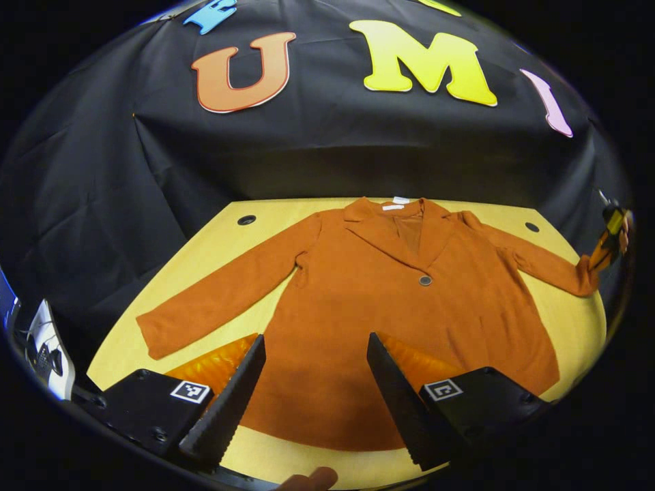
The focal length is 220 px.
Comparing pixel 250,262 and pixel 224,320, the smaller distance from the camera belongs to pixel 224,320.
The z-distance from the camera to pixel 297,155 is 519 millimetres.
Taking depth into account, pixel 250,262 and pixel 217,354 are 328 millimetres apart.
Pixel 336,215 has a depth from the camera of 539 millimetres.
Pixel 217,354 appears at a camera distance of 98 millimetres.
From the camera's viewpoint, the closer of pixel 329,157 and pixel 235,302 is pixel 235,302.
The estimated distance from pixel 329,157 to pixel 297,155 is 82 millimetres.
